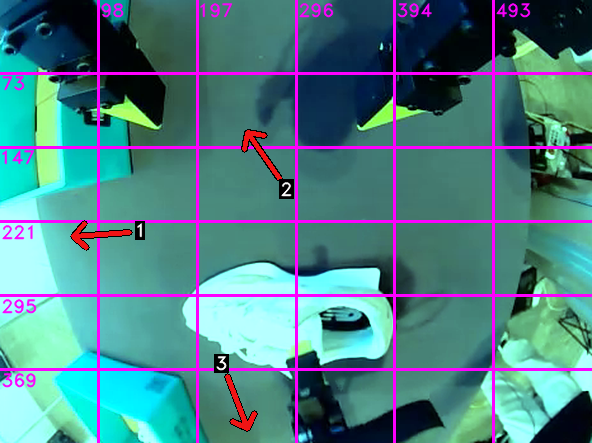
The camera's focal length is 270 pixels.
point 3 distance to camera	0.46 m
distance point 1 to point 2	0.41 m
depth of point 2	0.34 m
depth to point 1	0.40 m
